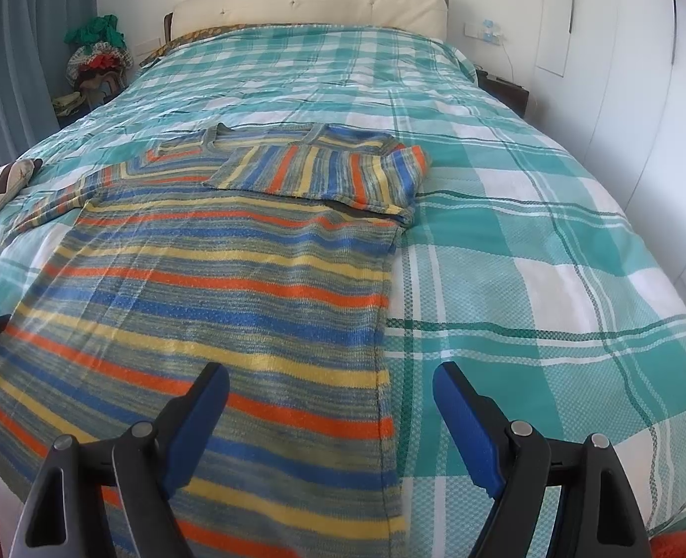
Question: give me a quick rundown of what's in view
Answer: A long-sleeved striped garment in grey, blue, orange and yellow is laid out with one sleeve folded across its upper part. It lies on a teal and white checked cover, with a cream headboard at the far end. White cabinet doors run along the right, and a curtain and a pile of fabric are at the far left.

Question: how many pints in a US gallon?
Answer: 8 pints

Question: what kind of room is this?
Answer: A bedroom

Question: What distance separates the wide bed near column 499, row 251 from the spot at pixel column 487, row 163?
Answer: 18.2 centimeters

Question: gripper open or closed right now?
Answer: Open

